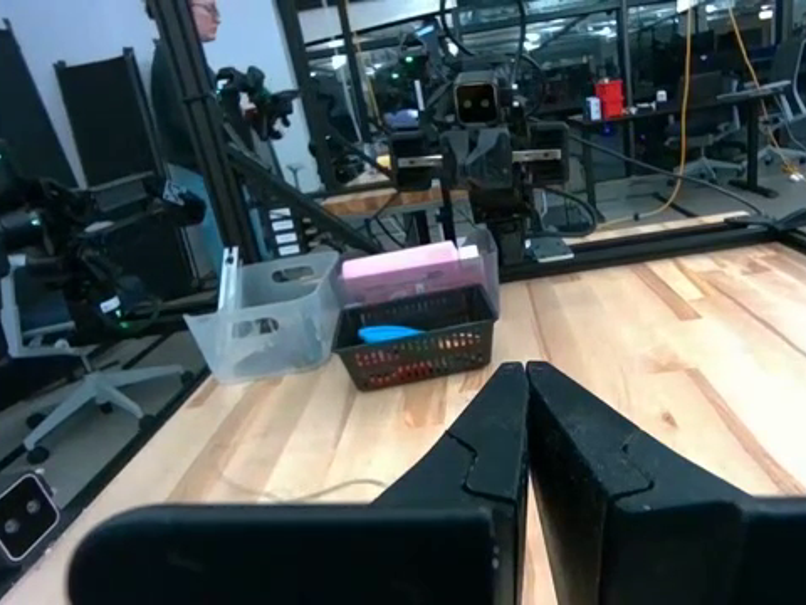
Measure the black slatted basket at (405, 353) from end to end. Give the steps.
Physical size ≈ 14.4 cm
Edges: (337, 354), (492, 324)
Apparent size = √((492 - 337)² + (354 - 324)²) = 158 px
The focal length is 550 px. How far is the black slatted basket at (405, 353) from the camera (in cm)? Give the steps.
Depth = focal length · physical size / apparent size = 550 · 14.4 / 158 = 50.1 cm
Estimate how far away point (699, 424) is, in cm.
39.6
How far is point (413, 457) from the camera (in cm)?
41.0
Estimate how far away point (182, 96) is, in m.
0.673
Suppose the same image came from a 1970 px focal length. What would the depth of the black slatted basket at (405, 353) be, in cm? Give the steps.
Depth = focal length · physical size / apparent size = 1970 · 14.4 / 158 = 179.5 cm
